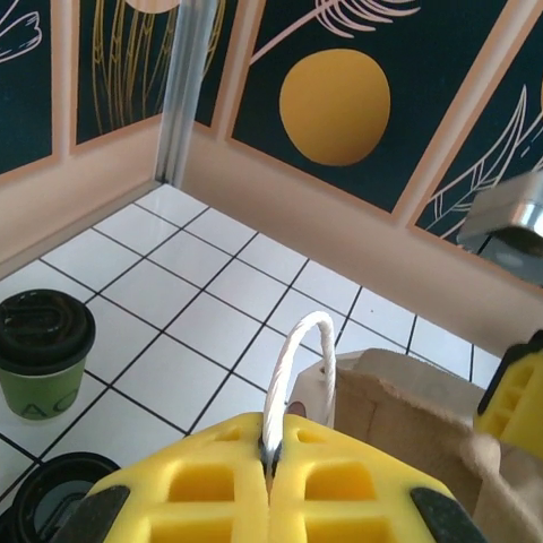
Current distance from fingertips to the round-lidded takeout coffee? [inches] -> 12.5 inches.
